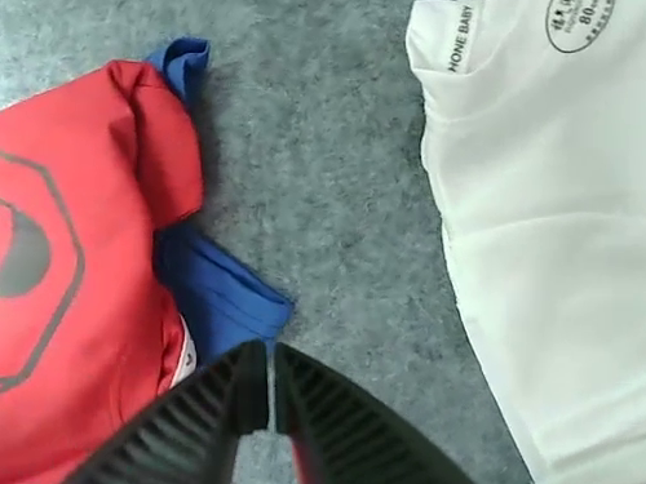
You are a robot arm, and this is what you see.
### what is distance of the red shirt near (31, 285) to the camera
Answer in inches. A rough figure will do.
approximately 9 in

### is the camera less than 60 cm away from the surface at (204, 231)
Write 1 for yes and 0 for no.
1

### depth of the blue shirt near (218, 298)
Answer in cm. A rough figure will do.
approximately 27 cm

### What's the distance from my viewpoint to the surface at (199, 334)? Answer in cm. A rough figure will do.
approximately 27 cm

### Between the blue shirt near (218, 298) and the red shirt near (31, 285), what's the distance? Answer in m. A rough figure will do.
approximately 0.08 m

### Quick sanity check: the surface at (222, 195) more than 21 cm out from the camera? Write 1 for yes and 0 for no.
1

